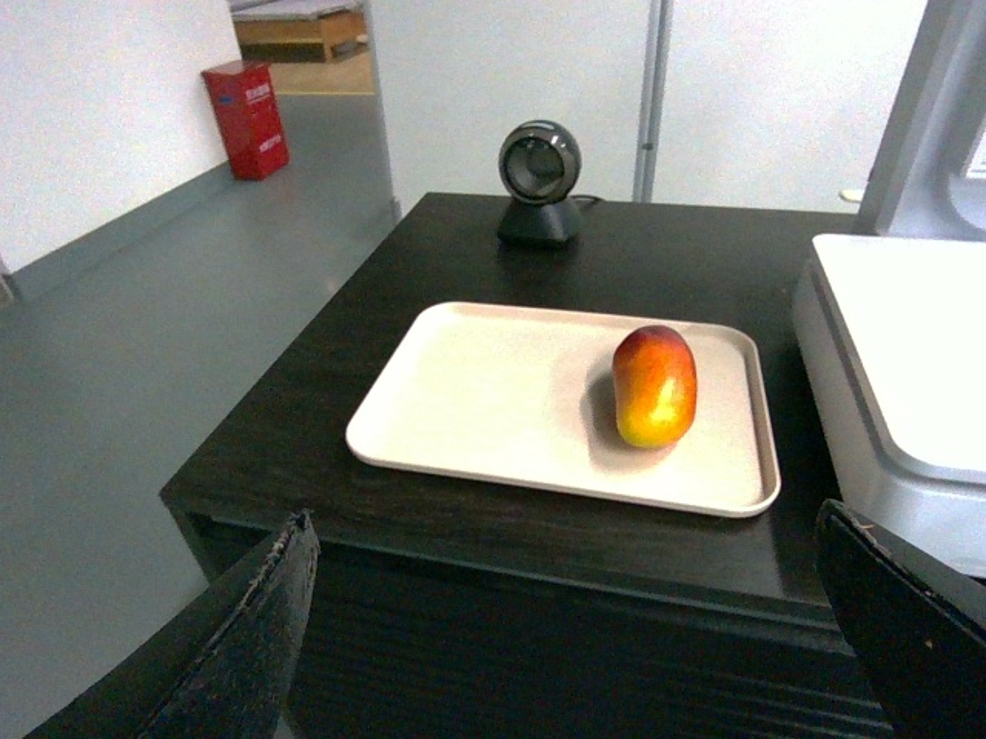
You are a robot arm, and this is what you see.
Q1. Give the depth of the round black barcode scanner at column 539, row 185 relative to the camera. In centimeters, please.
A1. about 69.9 cm

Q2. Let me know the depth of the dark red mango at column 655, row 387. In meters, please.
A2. about 0.423 m

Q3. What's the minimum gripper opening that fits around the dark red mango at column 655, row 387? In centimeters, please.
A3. about 5.7 cm

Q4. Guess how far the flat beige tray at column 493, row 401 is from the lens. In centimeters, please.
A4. about 49.7 cm

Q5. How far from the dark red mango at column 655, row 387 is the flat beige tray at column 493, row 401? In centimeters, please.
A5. about 13.4 cm

